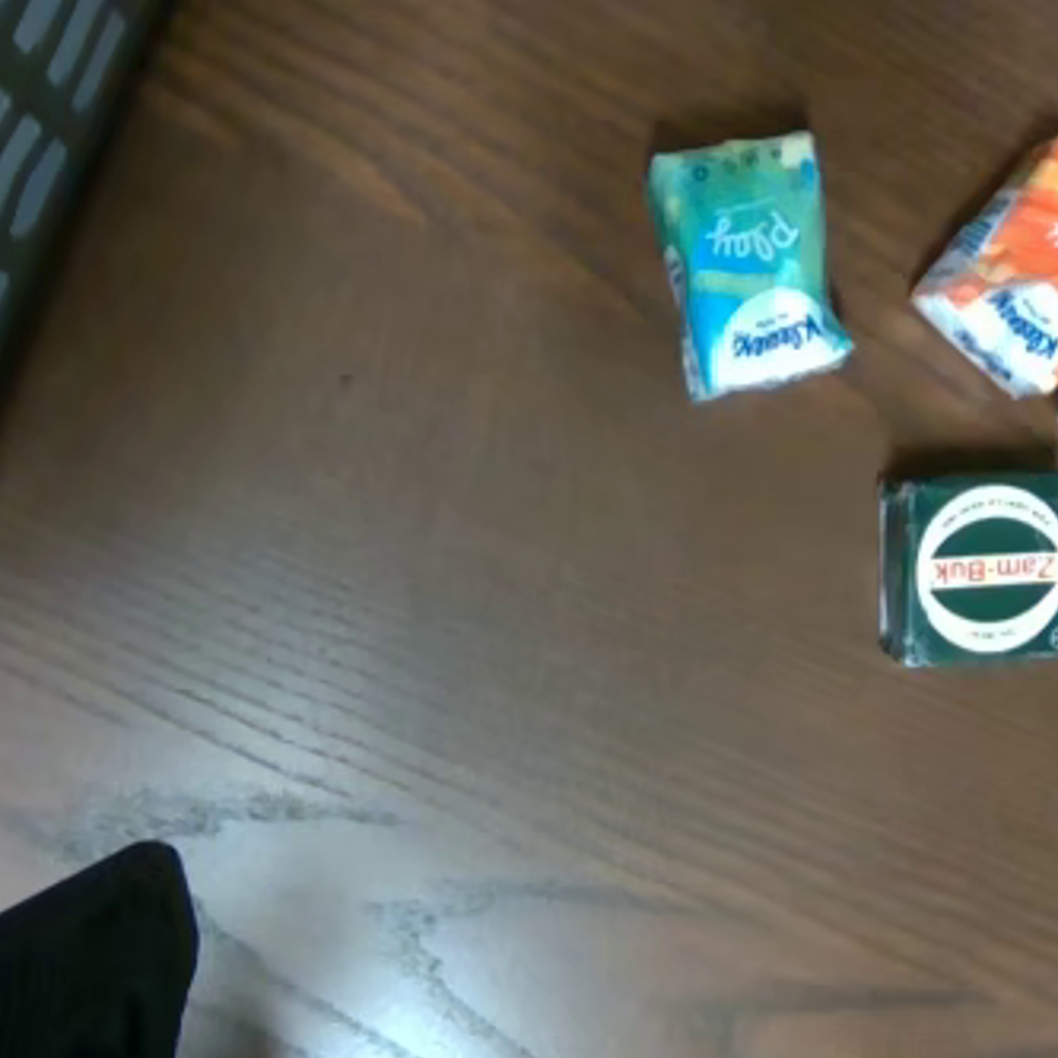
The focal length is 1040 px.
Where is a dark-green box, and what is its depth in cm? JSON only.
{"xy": [973, 529], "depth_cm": 34.0}
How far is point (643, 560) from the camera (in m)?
0.35
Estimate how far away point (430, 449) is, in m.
0.33
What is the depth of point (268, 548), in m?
0.33
